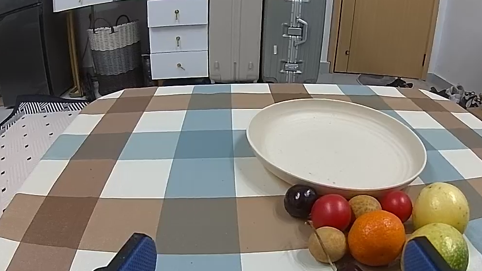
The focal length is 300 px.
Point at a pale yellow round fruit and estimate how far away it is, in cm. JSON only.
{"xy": [442, 201], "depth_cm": 22.6}
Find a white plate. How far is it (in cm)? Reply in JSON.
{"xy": [337, 146], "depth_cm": 38.6}
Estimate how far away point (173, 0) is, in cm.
153.9
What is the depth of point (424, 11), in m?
2.240
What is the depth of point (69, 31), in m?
1.533
